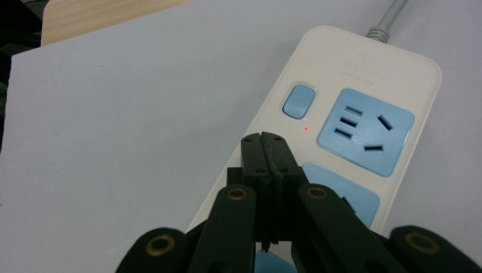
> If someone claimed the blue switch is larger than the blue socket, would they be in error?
yes
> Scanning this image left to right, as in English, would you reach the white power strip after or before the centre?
after
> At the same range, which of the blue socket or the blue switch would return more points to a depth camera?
the blue socket
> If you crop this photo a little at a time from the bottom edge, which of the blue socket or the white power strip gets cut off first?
the blue socket
